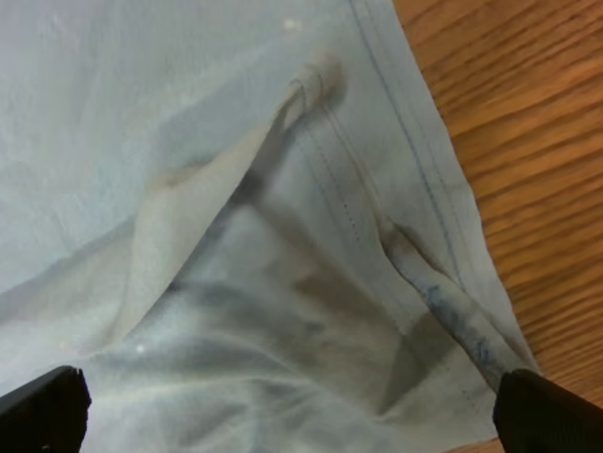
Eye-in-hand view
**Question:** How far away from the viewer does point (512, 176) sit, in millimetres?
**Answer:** Seen from the camera, point (512, 176) lies at a depth of 173 millimetres.

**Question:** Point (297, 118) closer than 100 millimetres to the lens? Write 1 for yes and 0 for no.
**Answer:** 0

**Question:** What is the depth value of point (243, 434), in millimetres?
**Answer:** Measured from the camera, point (243, 434) is 194 millimetres away.

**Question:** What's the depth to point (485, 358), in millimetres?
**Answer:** Looking through the camera, point (485, 358) is about 180 millimetres away.

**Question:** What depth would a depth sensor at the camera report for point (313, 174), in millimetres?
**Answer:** The camera depth at point (313, 174) is 178 millimetres.

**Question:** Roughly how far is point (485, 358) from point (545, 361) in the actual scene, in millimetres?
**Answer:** Point (485, 358) and point (545, 361) sit about 28 millimetres from each other.

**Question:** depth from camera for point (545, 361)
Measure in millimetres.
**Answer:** From the lens, point (545, 361) is about 186 millimetres away.

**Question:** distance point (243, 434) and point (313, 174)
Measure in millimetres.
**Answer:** The Euclidean distance from point (243, 434) to point (313, 174) measures 119 millimetres.

